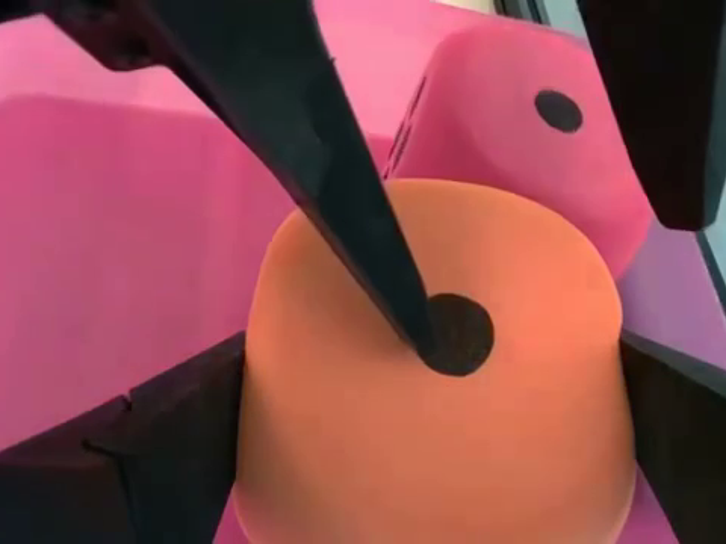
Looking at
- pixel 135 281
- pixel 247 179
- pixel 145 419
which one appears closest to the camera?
pixel 145 419

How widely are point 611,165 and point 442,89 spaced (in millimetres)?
61

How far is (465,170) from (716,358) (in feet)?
0.411

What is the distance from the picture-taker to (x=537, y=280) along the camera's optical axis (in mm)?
93

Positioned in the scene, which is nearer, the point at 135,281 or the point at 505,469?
the point at 505,469

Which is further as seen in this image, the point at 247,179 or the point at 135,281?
the point at 247,179

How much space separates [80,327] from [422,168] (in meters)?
0.131

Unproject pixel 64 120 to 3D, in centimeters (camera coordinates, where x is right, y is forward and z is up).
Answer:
(-12.0, 20.3, 6.1)

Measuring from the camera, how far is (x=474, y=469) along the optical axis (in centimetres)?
8.3

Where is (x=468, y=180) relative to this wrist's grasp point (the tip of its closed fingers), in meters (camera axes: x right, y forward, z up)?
(0.018, 0.049, 0.048)

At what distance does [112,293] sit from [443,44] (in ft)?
0.486

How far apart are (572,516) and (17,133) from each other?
22.5 cm

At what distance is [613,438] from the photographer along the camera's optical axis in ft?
0.289

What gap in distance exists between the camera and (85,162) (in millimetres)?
198

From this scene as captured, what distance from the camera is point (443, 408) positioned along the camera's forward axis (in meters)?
0.086

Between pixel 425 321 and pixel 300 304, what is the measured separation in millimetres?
24

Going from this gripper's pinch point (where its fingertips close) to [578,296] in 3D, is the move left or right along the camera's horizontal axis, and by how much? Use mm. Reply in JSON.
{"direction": "right", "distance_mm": 25}

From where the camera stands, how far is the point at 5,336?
16.6cm

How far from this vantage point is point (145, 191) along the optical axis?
0.200 meters

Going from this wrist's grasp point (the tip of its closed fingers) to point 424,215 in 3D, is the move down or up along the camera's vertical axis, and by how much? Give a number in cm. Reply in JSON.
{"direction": "up", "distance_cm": 3.0}

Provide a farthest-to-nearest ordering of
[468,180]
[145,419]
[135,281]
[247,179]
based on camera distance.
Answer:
[247,179]
[135,281]
[468,180]
[145,419]

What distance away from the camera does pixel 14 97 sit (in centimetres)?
20.1

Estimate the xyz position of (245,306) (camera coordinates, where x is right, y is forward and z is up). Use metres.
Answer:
(-0.045, 0.192, -0.013)

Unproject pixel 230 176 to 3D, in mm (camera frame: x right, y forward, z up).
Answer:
(-56, 213, 41)

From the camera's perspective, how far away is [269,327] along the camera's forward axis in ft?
0.303

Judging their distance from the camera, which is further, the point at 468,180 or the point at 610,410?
the point at 468,180

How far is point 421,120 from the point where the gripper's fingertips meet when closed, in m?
0.099
